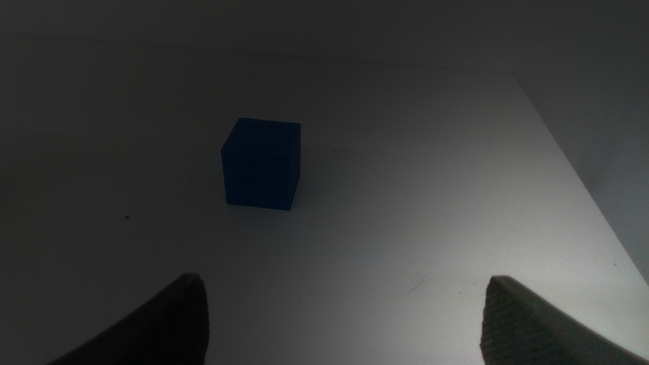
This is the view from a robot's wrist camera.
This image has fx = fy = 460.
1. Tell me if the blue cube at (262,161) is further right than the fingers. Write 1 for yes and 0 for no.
0
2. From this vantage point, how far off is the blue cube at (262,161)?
342 mm.
